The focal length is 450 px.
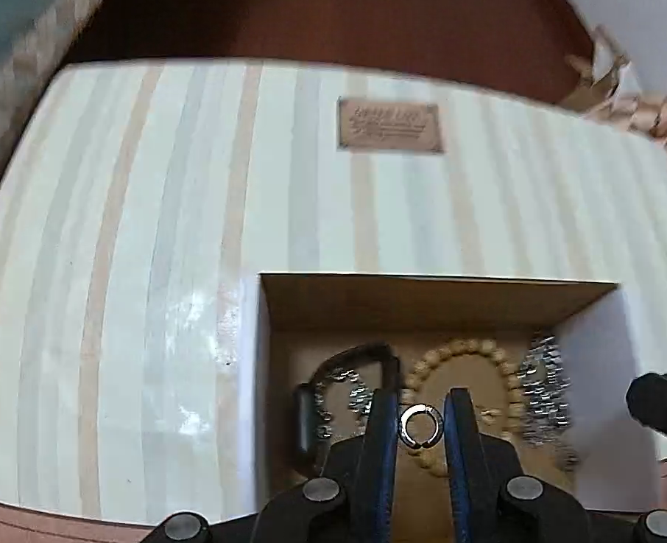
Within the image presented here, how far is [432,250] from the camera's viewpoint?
0.886 ft

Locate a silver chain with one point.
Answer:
(547, 388)

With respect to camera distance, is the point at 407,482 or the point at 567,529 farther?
the point at 407,482

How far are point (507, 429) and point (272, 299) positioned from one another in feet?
0.468

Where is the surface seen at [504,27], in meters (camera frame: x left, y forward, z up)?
(-0.472, 1.123, 0.727)

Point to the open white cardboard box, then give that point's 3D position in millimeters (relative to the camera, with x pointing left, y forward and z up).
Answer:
[606,373], at (-138, 197, -53)

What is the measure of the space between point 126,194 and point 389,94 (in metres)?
0.200

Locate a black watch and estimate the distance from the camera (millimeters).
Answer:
(308, 418), 191 millimeters

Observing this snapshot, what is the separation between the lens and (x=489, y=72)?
1.023 meters

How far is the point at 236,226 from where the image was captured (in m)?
0.266

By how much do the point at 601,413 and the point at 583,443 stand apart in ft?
0.083

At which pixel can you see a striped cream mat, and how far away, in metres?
(120, 256), 0.252 metres

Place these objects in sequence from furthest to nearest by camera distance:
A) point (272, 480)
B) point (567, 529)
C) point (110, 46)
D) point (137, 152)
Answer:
point (110, 46), point (137, 152), point (272, 480), point (567, 529)

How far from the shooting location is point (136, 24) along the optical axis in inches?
39.08

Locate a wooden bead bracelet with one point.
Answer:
(466, 359)

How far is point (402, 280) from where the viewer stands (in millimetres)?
185

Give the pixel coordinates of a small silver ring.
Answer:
[422, 425]

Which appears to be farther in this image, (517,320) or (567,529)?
(517,320)

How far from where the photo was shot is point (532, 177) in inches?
11.91

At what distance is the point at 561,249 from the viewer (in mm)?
279

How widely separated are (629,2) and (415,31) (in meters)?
0.592

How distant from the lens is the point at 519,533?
0.062 metres

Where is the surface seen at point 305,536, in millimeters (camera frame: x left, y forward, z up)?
(6, 62, -41)
